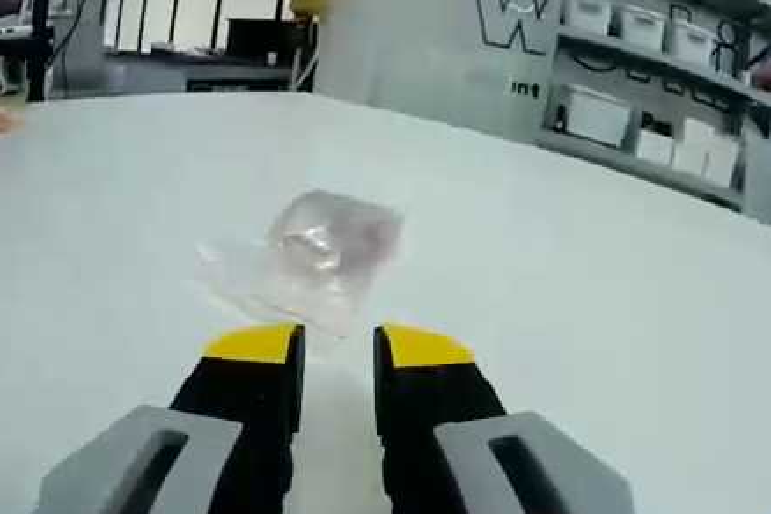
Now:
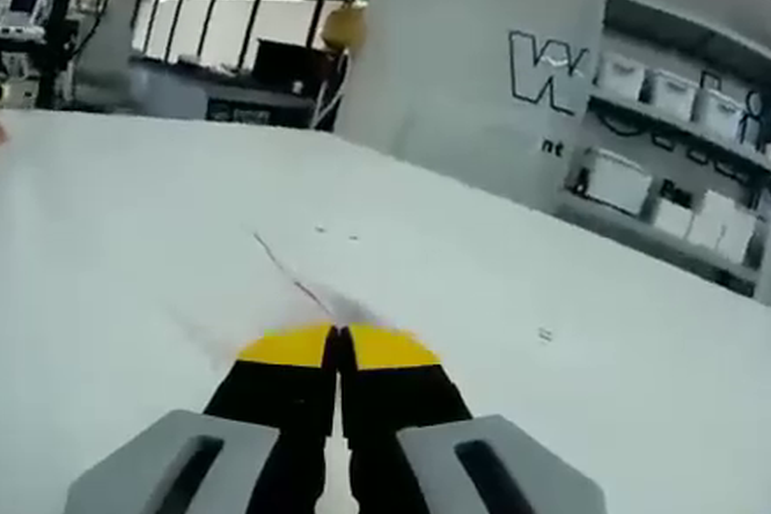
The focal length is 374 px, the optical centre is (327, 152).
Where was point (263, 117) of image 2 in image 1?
[242, 89]
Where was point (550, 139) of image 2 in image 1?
[524, 82]
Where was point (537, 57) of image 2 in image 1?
[504, 4]
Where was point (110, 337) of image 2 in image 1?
[139, 238]
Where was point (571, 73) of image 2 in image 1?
[538, 16]
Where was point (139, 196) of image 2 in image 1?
[144, 149]
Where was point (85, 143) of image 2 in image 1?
[85, 121]
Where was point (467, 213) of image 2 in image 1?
[440, 142]
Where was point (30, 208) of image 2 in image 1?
[51, 169]
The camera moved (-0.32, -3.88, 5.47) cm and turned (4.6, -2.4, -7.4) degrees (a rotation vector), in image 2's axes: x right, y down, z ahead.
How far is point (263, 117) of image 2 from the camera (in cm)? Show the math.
In image 1: (242, 89)
Lens distortion: small
With the camera's turn undone = (242, 89) rotated by (-4.6, 2.4, 7.4) degrees = (266, 111)
Disparity in y = 111 - 117 = -6 px, too small to triangulate
Depth ≈ 239.4 cm
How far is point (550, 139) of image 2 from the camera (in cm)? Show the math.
In image 1: (524, 82)
Lens distortion: too large to triangulate
Depth ≈ 296.6 cm
